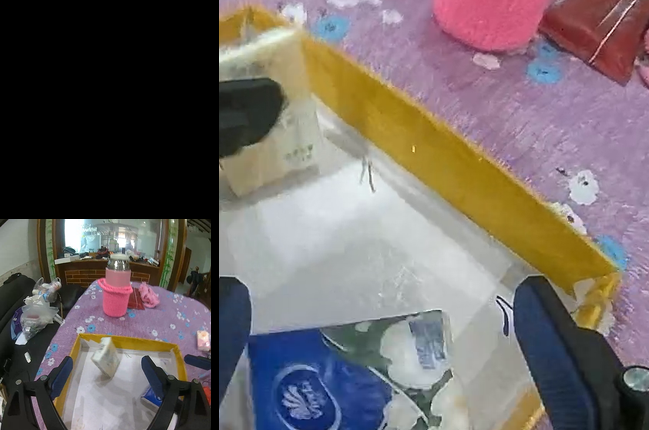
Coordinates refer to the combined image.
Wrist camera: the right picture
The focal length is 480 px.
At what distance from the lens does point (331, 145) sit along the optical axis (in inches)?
8.84

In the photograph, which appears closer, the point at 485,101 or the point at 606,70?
the point at 485,101

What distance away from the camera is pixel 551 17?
0.31 m

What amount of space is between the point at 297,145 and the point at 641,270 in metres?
0.17

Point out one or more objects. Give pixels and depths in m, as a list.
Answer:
- blue floral tissue pack (359,396): 0.142 m
- cream pack (297,125): 0.193 m

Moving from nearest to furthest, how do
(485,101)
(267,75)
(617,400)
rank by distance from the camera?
(617,400)
(267,75)
(485,101)

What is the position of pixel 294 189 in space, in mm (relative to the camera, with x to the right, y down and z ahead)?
(-63, -11, 207)

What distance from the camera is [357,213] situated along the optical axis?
0.21m

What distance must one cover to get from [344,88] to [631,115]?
0.19m

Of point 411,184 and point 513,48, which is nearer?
point 411,184

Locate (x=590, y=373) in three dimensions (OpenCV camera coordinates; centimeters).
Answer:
(3.0, 3.0, 8.3)

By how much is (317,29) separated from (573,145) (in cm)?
17.1

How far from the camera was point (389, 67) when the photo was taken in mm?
264

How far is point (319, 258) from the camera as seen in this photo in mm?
192

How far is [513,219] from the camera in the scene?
0.20 m

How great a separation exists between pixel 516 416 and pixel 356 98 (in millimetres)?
153

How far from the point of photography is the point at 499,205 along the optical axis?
19.6 cm

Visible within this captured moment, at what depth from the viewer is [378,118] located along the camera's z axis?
0.21 meters
